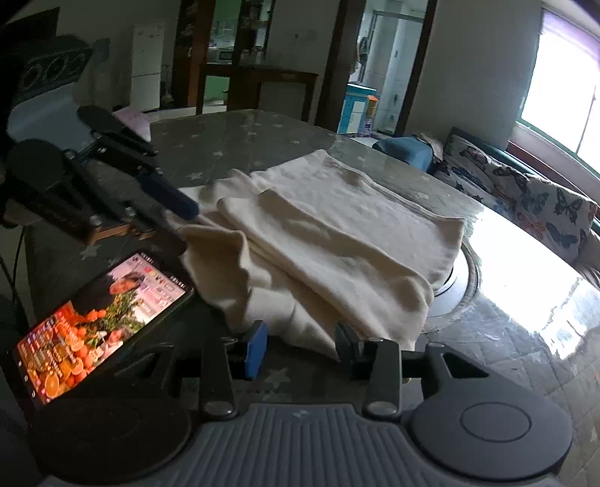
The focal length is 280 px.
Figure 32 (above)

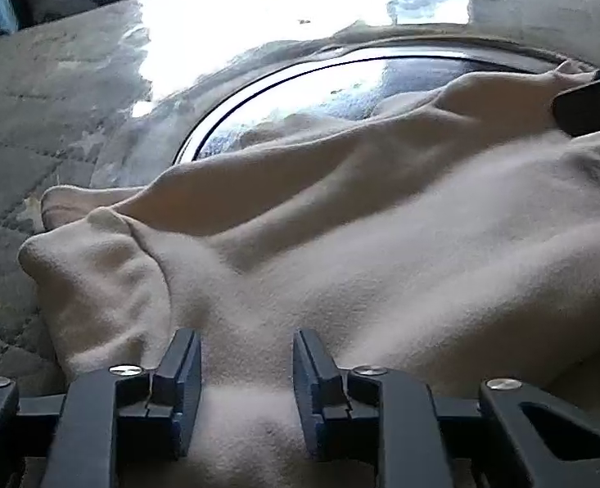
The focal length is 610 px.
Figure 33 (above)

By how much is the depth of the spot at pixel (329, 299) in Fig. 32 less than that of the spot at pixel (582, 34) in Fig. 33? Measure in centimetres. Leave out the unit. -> 16.4
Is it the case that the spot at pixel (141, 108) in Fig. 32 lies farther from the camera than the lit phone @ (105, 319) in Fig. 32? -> Yes
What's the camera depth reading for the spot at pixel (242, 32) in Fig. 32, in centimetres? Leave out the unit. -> 238.4
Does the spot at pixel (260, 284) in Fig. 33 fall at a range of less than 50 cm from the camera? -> Yes
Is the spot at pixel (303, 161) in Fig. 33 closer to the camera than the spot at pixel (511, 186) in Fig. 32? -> Yes
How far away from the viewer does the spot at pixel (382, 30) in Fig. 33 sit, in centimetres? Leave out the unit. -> 38.0
